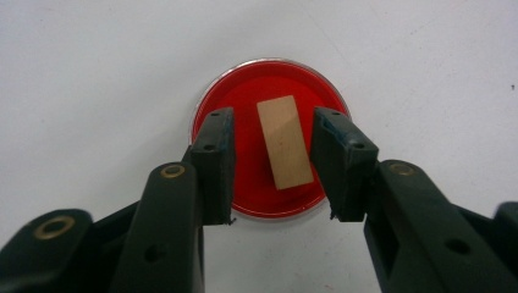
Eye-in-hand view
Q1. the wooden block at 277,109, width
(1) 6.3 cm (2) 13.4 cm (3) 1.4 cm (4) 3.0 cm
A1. 3

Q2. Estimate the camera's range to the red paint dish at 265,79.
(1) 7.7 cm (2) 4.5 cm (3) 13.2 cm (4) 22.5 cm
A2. 3

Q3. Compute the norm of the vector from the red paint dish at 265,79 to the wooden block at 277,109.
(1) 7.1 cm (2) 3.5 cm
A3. 2

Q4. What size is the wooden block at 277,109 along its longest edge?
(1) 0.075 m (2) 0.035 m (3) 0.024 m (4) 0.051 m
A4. 2

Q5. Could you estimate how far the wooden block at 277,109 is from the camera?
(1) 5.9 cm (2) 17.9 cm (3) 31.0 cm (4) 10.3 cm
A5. 4

